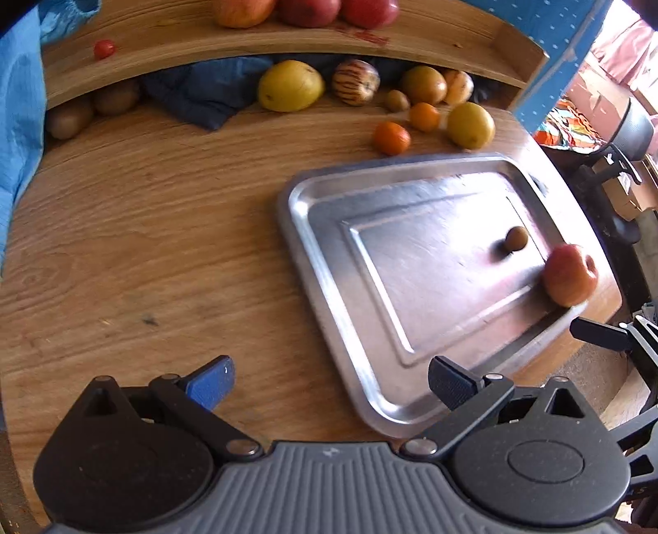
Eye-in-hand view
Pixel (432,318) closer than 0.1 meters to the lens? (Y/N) N.
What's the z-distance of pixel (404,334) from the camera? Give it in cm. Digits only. 21.0
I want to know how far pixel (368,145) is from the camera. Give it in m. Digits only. 0.276
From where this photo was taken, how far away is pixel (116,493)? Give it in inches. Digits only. 1.4
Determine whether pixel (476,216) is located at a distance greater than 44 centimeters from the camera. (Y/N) N.
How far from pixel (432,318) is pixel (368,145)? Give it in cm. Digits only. 17.6
